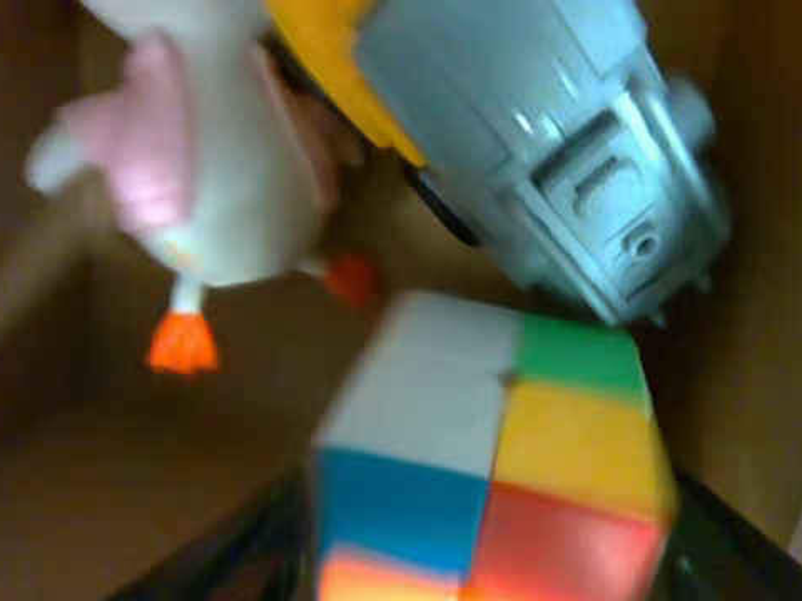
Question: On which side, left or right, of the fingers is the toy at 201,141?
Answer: left

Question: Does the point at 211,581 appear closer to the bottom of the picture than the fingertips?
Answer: yes

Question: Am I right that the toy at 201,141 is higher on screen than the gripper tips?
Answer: yes

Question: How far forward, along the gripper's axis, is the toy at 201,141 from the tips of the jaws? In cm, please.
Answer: roughly 5.0 cm

